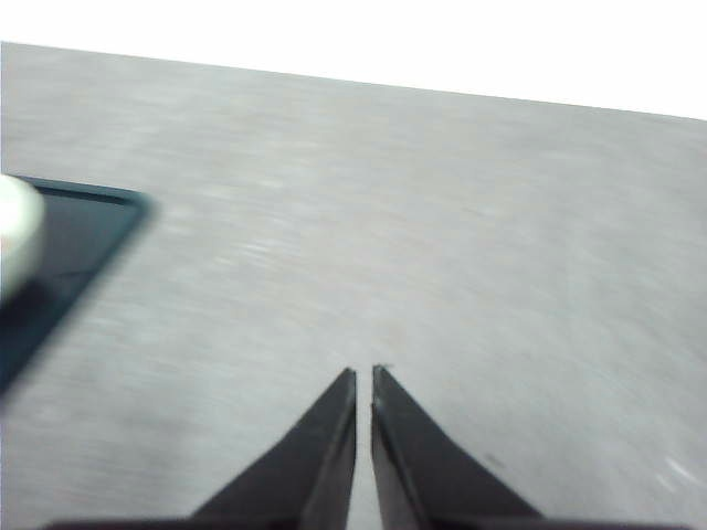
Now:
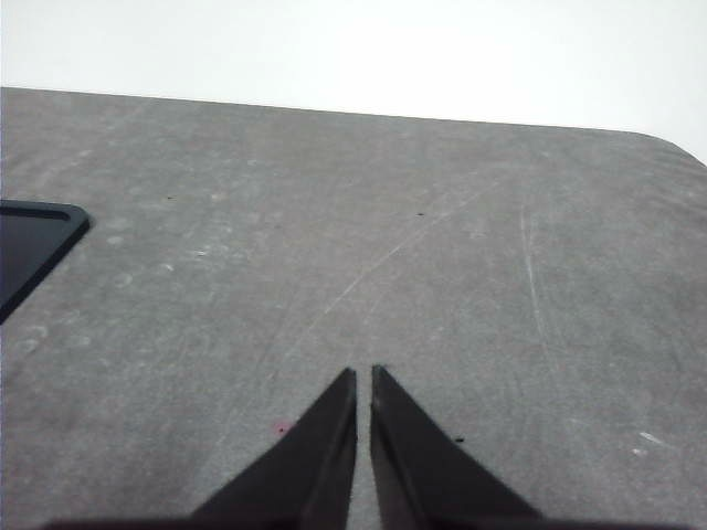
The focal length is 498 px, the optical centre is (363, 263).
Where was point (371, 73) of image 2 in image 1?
[430, 49]
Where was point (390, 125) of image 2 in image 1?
[446, 104]
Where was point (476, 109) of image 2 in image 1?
[538, 89]
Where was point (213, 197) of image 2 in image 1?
[270, 184]
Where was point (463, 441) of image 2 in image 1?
[492, 459]
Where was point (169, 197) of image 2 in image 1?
[227, 183]
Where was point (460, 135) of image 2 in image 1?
[518, 117]
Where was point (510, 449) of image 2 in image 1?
[534, 471]
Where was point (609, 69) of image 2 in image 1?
[686, 51]
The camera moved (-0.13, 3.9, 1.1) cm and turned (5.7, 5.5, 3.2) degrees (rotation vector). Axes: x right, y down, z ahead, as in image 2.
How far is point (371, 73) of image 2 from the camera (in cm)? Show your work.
In image 1: (430, 49)
Lens distortion: small
With the camera's turn undone = (430, 49) rotated by (-5.7, -5.5, -3.2) degrees = (370, 105)
Parallax in y = 105 - 73 = 32 px
Pixels from centre = 105 - 263 = -158 px
Depth = (focal length * move down - pixels from centre * move ahead) / parallax = (498 * 3.9 - (-158) * 1.1) / 32 = (1942.2 - (-173.8)) / 32 = 2116 / 32 = 66.1 cm
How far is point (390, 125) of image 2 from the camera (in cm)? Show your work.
In image 1: (446, 104)
Lens distortion: small
With the camera's turn undone = (446, 104) rotated by (-5.7, -5.5, -3.2) degrees = (389, 156)
Parallax in y = 156 - 125 = 31 px
Pixels from centre = 156 - 263 = -107 px
Depth = (focal length * move down - pixels from centre * move ahead) / parallax = (498 * 3.9 - (-107) * 1.1) / 31 = (1942.2 - (-117.7)) / 31 = 2059.9 / 31 = 66.4 cm
